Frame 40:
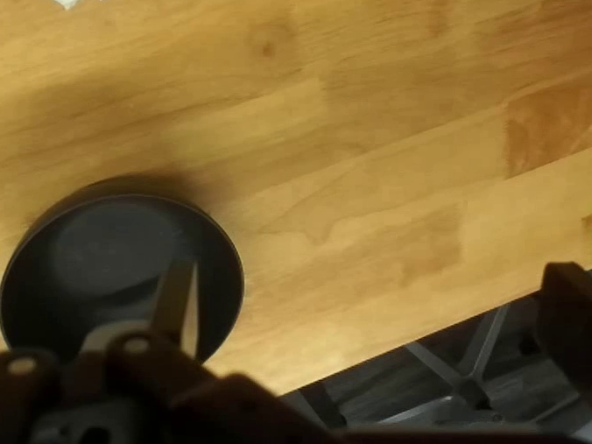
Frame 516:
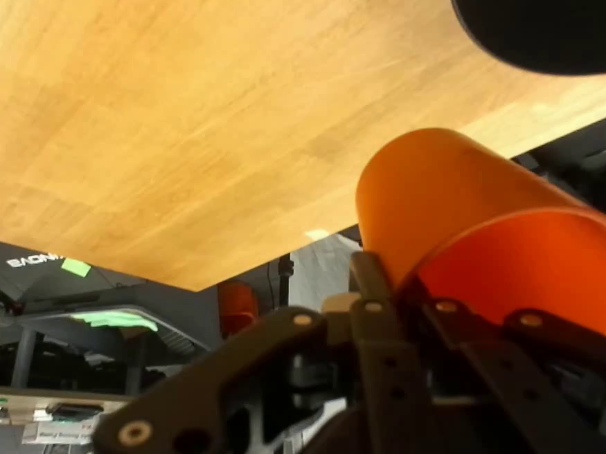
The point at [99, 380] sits 2.835 meters from the camera.
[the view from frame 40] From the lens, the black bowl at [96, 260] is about 0.488 meters away.
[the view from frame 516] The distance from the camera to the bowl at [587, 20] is 0.261 meters.
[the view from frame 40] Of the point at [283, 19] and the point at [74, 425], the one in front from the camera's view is the point at [74, 425].
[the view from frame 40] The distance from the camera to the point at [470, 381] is 1.561 meters.
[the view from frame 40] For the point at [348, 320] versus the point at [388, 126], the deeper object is the point at [348, 320].
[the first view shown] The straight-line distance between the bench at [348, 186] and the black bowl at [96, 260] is 0.212 meters.
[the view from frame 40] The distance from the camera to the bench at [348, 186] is 0.539 meters.
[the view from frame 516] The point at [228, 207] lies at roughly 0.521 meters from the camera.
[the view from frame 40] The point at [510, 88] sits 0.545 meters from the camera.
